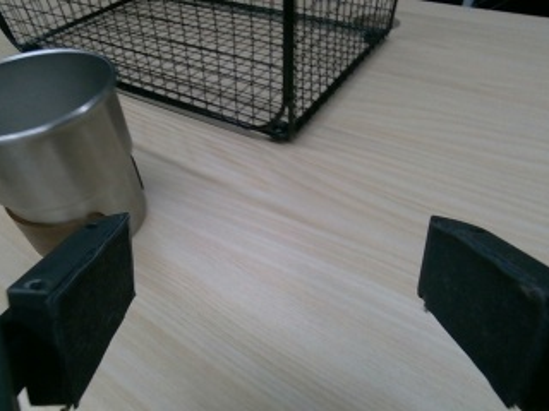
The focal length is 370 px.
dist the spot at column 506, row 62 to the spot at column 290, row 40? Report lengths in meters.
0.24 m.
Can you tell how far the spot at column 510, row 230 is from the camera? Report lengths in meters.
0.21 m.
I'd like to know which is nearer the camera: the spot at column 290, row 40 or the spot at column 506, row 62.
The spot at column 290, row 40.
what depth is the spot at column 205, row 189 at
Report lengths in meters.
0.23 m.
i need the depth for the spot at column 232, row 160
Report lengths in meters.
0.25 m.
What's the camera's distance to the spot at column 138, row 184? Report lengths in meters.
0.20 m.
